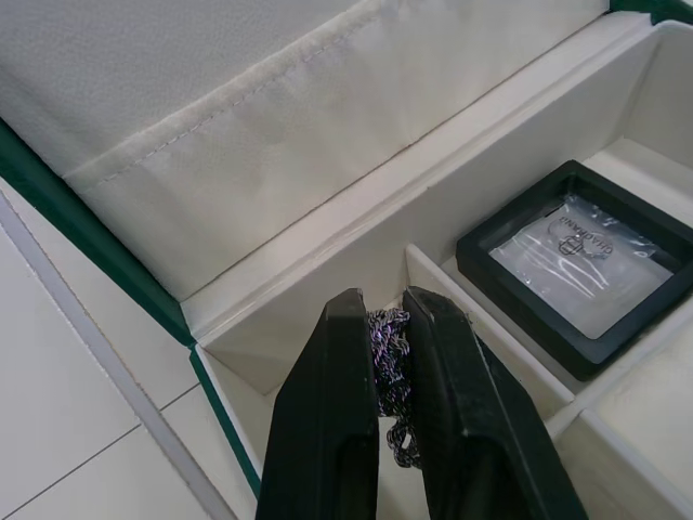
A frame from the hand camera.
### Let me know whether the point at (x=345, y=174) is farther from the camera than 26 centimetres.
no

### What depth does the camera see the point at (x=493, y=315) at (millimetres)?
The point at (x=493, y=315) sits about 169 millimetres away.

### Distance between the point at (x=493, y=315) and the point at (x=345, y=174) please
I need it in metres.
Estimated: 0.081 metres.

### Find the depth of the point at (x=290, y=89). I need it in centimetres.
Estimated at 13.2 centimetres.

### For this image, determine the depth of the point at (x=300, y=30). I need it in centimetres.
That's 12.5 centimetres.

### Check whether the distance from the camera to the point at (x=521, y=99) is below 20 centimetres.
yes

